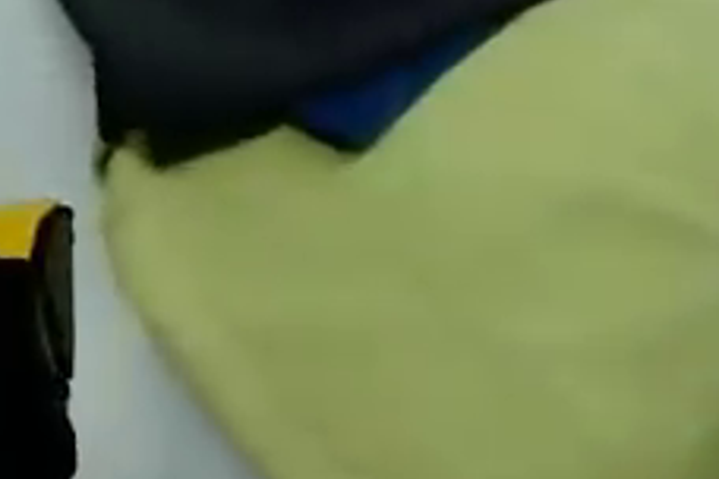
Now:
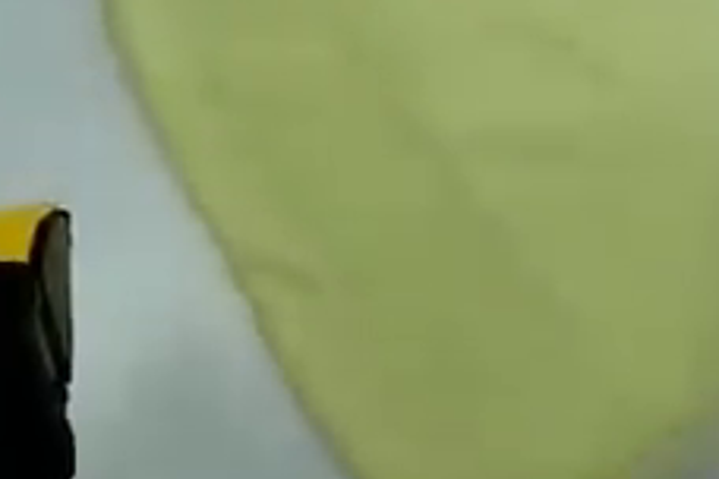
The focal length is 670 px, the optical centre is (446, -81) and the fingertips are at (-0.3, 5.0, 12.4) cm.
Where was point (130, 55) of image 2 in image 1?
[157, 326]
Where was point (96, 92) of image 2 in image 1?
[125, 366]
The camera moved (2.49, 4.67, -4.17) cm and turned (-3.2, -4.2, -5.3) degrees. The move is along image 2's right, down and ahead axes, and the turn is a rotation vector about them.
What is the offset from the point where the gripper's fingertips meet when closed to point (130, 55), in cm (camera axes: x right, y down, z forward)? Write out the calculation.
Same point in image 1: (157, 326)
Lens distortion: too large to triangulate
Depth ≈ 19.8 cm
Right of the camera ≈ -10.3 cm
Down from the camera ≈ 4.4 cm
From the fingertips = (right, down, depth) − fingertips = (-10.3, 4.4, 19.8) − (-0.3, 5.0, 12.4) = (-10.0, -0.6, 7.4) cm
Between the fingers? no
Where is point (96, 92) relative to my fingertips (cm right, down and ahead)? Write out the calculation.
Same point in image 1: (125, 366)
Lens distortion: too large to triangulate
Depth ≈ 18.6 cm
Right of the camera ≈ -11.1 cm
Down from the camera ≈ 5.5 cm
From the fingertips = (right, down, depth) − fingertips = (-11.1, 5.5, 18.6) − (-0.3, 5.0, 12.4) = (-10.8, 0.5, 6.2) cm
Between the fingers? no
